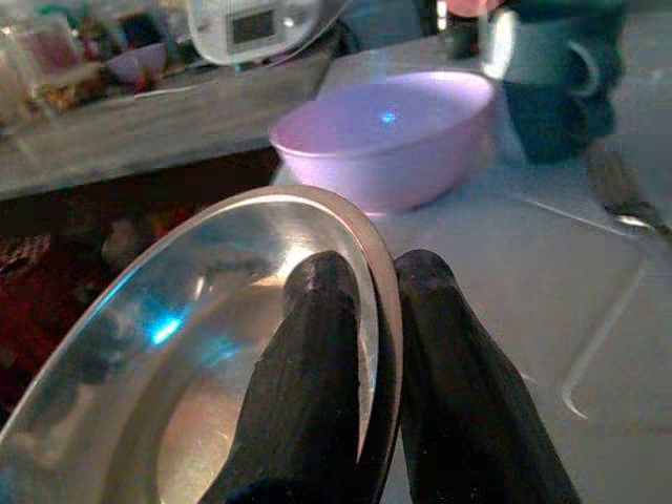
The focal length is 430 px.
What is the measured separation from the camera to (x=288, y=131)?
298mm

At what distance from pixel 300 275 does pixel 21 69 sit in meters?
1.137

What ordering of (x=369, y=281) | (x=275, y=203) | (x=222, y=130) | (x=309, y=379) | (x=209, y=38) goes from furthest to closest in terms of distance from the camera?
1. (x=209, y=38)
2. (x=222, y=130)
3. (x=275, y=203)
4. (x=369, y=281)
5. (x=309, y=379)

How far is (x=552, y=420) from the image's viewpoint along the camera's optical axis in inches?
6.35

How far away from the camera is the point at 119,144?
2.068 feet

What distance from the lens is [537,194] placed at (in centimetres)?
26.2

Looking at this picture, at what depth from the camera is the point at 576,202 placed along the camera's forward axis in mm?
251

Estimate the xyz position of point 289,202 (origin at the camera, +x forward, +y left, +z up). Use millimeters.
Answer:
(134, 14, 13)

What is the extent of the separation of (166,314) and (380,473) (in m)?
0.132

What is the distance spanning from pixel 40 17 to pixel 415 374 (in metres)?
1.195

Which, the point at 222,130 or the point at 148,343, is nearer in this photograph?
the point at 148,343

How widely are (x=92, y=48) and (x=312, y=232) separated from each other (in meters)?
1.204

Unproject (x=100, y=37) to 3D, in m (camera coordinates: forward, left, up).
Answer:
(1.070, 0.589, 0.521)

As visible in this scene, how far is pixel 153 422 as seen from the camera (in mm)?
156

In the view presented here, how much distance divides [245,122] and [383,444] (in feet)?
1.865

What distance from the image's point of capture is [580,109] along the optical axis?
24.6cm

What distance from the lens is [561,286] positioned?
0.211 m

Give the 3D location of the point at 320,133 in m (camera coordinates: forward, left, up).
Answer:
(0.313, 0.010, 0.081)

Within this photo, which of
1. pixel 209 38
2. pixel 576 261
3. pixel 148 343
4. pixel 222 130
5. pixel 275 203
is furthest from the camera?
pixel 209 38

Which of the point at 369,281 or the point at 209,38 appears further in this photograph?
the point at 209,38

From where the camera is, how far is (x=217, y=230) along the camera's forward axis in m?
0.160

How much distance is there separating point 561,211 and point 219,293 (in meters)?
0.196

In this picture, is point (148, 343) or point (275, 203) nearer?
point (275, 203)
